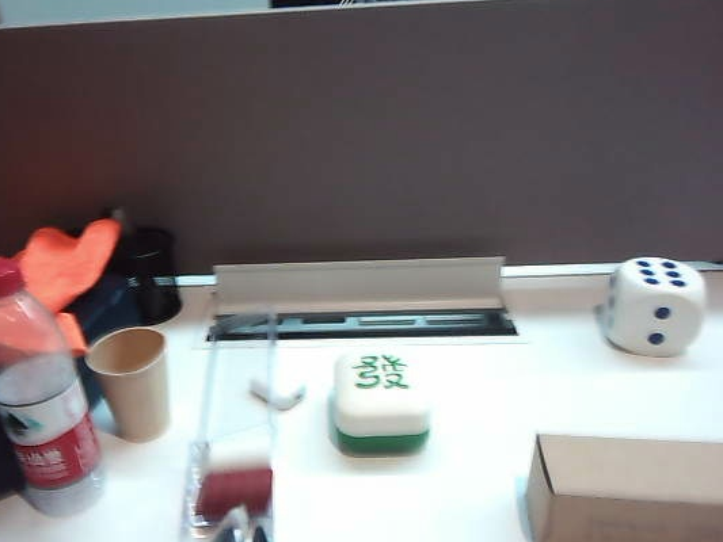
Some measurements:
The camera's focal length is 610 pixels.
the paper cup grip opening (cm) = 5.8
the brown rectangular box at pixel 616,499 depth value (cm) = 42.9
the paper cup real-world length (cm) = 10.9
